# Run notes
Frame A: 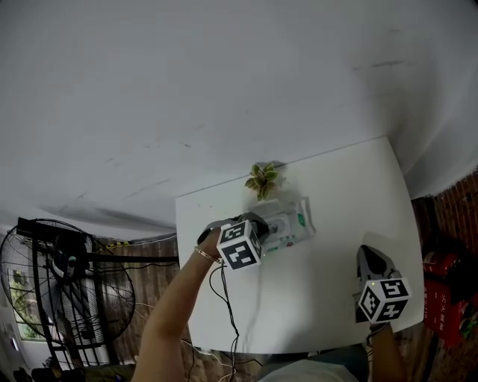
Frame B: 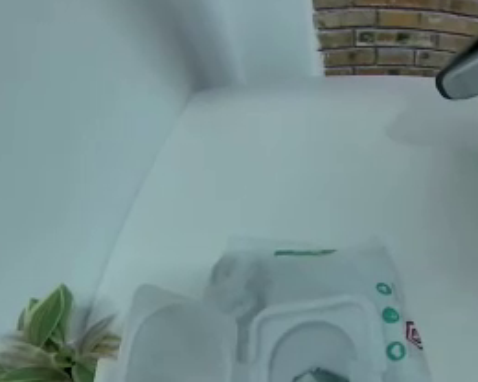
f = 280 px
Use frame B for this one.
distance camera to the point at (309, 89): 38 cm.
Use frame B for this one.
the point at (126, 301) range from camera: 20 cm.
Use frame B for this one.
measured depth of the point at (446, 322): 12 cm.
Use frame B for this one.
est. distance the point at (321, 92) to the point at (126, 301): 33 cm.
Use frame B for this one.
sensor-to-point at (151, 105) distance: 34 cm.
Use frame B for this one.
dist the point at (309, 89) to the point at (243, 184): 20 cm.
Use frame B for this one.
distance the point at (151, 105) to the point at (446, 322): 36 cm.
